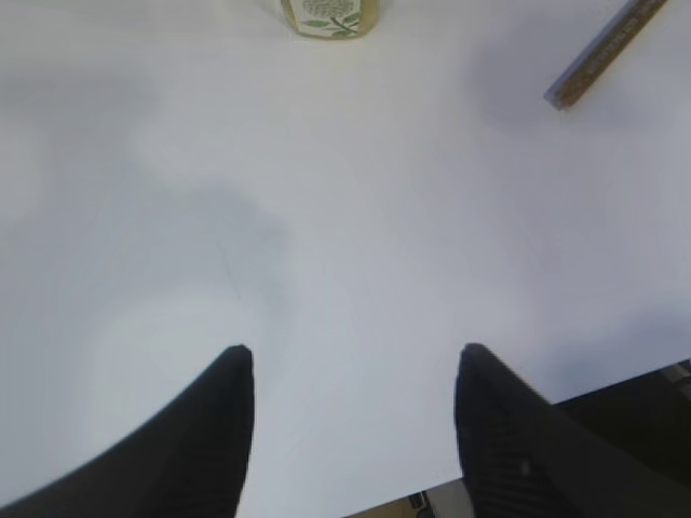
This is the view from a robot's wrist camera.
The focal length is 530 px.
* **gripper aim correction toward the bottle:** left by 19 millimetres, up by 83 millimetres
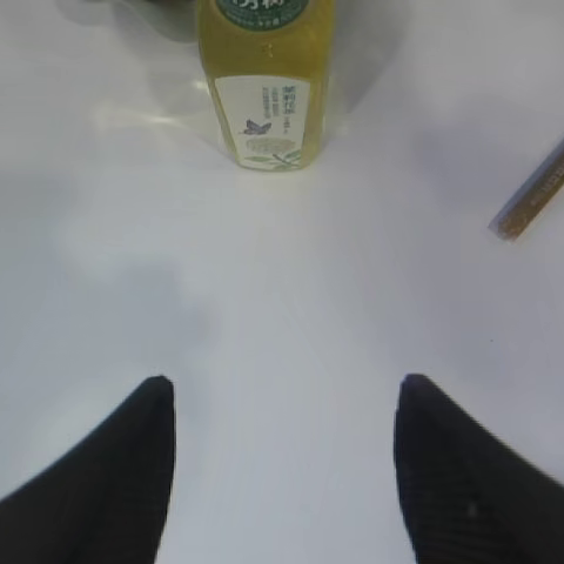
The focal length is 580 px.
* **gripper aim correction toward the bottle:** left by 7 millimetres, up by 70 millimetres
